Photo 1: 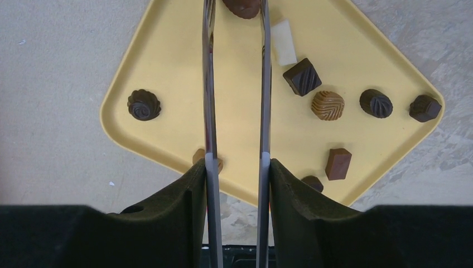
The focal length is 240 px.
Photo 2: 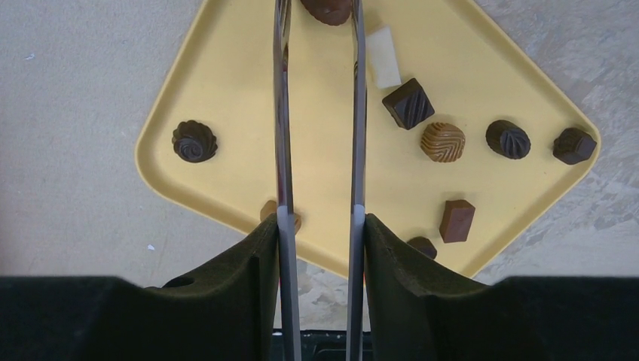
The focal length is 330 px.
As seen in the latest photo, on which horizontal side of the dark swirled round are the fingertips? Left.
